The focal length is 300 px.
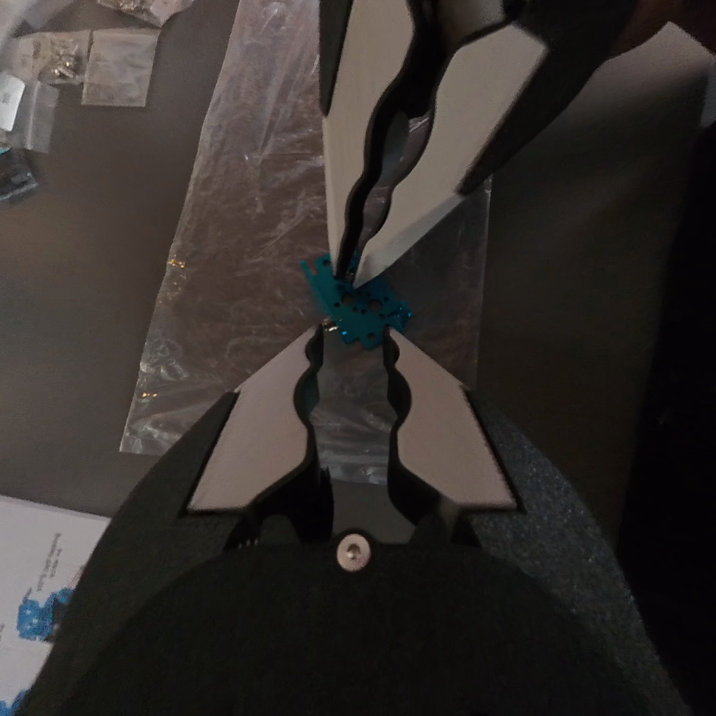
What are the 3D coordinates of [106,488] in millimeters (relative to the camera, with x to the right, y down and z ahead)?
(-126, 65, 150)

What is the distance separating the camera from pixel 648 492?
0.139m

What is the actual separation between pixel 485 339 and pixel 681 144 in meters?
0.171

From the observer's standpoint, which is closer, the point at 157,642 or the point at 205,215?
the point at 157,642

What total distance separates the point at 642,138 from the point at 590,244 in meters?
0.078

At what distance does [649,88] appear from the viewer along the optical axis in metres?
0.184

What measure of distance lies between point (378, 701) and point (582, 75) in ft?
0.470

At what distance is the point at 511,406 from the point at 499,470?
96 mm

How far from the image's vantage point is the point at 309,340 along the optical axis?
0.120 metres

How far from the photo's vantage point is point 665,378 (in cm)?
14.9

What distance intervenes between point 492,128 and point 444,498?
112 mm

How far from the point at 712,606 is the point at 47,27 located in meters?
0.460

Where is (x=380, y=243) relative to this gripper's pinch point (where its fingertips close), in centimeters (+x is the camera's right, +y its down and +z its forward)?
(1.0, -3.5, -2.3)

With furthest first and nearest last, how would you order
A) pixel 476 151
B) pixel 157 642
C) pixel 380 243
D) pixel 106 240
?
1. pixel 106 240
2. pixel 380 243
3. pixel 476 151
4. pixel 157 642

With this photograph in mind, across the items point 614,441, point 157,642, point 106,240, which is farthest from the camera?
point 106,240

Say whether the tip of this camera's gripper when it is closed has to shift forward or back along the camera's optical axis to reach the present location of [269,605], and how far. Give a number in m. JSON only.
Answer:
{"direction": "back", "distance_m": 0.107}

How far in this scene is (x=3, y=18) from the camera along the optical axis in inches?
7.61

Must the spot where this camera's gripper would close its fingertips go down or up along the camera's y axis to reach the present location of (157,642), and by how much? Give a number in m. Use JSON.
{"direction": "down", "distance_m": 0.054}

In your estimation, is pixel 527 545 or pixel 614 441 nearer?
pixel 527 545

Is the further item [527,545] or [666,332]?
[666,332]

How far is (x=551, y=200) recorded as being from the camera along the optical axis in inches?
6.82

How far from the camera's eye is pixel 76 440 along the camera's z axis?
154 millimetres

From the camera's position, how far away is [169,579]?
51mm

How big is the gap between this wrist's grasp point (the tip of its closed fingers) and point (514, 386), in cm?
8.7

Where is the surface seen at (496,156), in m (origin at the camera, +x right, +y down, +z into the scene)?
(0.046, -0.067, 0.100)

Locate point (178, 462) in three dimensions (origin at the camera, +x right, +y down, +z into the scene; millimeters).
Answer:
(-42, 25, 71)

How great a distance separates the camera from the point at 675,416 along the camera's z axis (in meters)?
0.140
